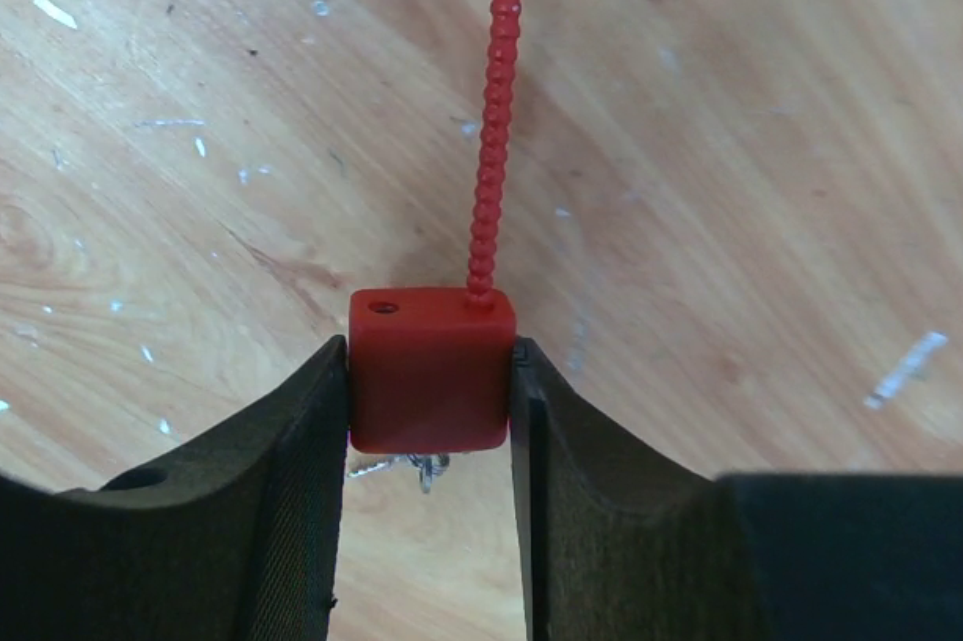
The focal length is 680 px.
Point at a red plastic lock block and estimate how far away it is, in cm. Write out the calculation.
Pixel: (428, 344)
Edge pixels: (432, 288), (432, 453)
Span in pixels = 453 - 288 = 165 px
Physical span ≈ 3.4 cm
Depth = focal length × physical span / span in pixels = 680 × 3.4 / 165 = 14.0 cm
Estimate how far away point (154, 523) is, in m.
0.050
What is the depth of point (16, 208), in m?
0.152
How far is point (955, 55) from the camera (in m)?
0.150
